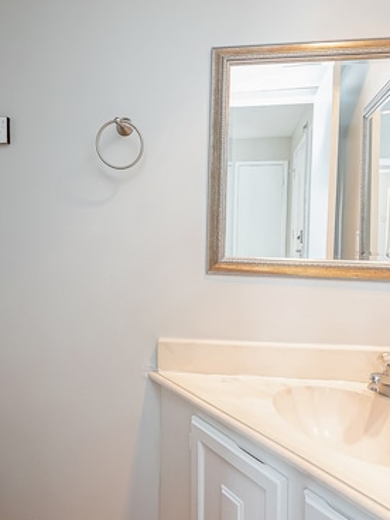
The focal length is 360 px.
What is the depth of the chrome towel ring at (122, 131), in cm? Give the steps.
Opposite edges: (119, 116), (119, 171)
Physical span ~ 19.4 cm
Span in pixels = 171 - 116 = 55 px
Distance = focal length * physical span / span in pixels = 360 * 19.4 / 55 = 127.0 cm
